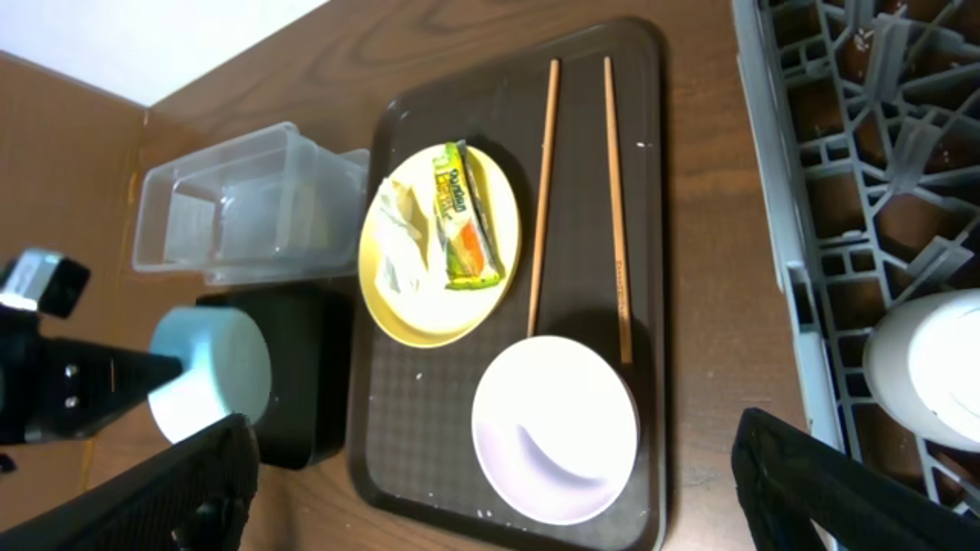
Splitting the photo down the middle, which half would be safe to throw away if the cup is needed, left or right? Left
If you stood behind the camera looking the way it points, which hand would be on the side of the rack at column 873, row 138: left or right? Right
Of the two upright gridlines in a rule-of-thirds overlay, which one, left or right, is closer to the cup? Right
